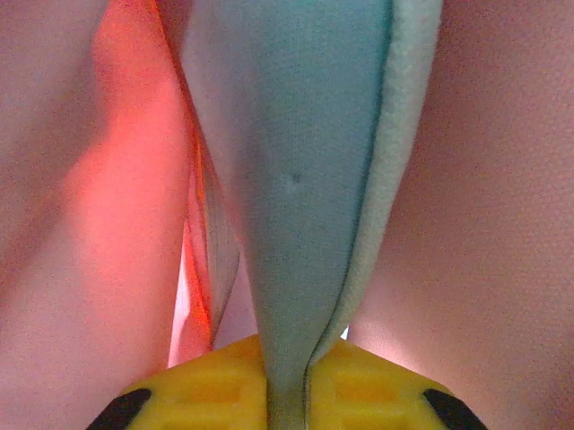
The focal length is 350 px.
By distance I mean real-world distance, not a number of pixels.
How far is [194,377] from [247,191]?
3.9 centimetres

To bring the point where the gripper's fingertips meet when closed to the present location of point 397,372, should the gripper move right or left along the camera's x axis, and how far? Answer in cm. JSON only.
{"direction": "right", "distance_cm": 2.2}

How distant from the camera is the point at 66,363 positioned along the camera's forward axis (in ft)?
0.218

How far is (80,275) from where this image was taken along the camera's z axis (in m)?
0.066

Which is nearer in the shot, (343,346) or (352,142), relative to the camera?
(352,142)

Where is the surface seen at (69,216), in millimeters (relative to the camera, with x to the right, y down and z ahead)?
(-40, 0, 64)

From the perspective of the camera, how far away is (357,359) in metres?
0.076

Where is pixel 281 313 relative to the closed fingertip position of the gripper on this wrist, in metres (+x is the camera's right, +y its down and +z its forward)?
(-0.002, -0.019, -0.028)

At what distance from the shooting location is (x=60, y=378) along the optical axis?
0.066 m

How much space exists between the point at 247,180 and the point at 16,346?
0.050m

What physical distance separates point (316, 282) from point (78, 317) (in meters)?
0.046

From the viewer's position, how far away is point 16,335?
61mm

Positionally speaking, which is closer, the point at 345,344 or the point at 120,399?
the point at 120,399

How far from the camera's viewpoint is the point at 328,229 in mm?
60

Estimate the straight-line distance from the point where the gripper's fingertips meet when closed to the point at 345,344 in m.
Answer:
0.018

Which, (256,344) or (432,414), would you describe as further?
(256,344)

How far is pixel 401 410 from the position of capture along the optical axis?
0.058m

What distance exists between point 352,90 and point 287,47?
0.012 metres

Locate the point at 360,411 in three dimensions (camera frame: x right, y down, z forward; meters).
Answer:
(0.012, 0.032, 0.058)

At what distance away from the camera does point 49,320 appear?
0.064m

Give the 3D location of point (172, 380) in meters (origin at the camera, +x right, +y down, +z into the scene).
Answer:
(-0.022, 0.031, 0.068)

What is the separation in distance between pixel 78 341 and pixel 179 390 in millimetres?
22

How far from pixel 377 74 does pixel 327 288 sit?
1.45 inches

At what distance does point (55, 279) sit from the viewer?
0.208 feet
